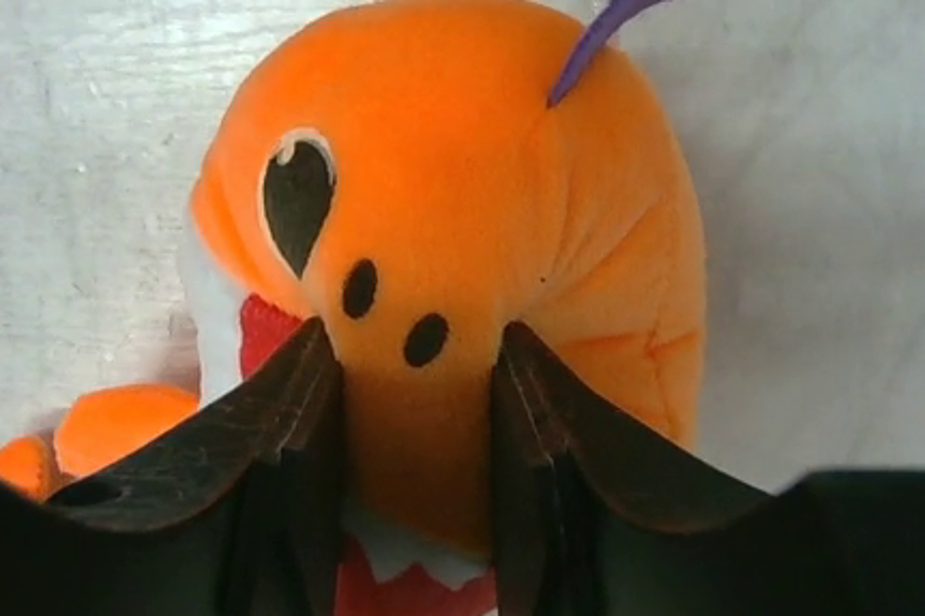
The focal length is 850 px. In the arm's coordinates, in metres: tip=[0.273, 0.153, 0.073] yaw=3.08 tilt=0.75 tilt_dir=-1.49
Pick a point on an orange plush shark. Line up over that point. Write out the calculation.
Orange plush shark: pixel (445, 168)
Where the gripper would land: (401, 326)
Error right in the picture ≈ 0.009 m
Error up in the picture ≈ 0.029 m
Picture right, in the arm's axes = (cos(yaw), sin(yaw)) = (cos(3.08), sin(3.08)) = (-0.998, 0.062)
Picture up, in the arm's axes = (-sin(yaw), cos(yaw)) = (-0.062, -0.998)
Move = error right × picture right + error up × picture up = 0.009 × (-0.998, 0.062) + 0.029 × (-0.062, -0.998) = (-0.011, -0.028) m
Target = tip + move = (0.273, 0.153) + (-0.011, -0.028) = (0.262, 0.125) m
Length of the move = √((-0.011)² + (-0.028)²) = 0.030 m
Already lined up (within 0.02 m)? 0.030 ≥ 0.02, so no
